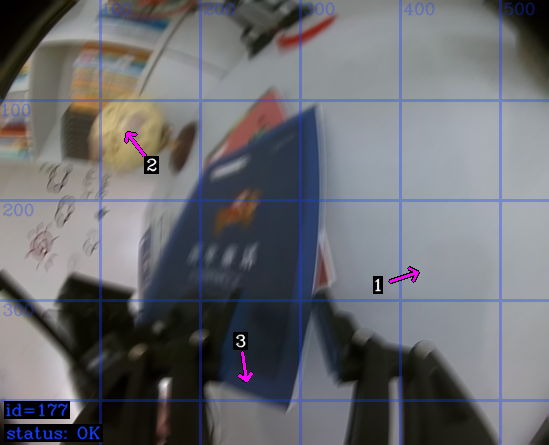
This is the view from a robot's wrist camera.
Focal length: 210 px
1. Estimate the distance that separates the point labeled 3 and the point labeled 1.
0.121 meters
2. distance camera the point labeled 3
0.109 meters
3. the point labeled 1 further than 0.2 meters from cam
no
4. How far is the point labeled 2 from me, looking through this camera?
0.295 meters
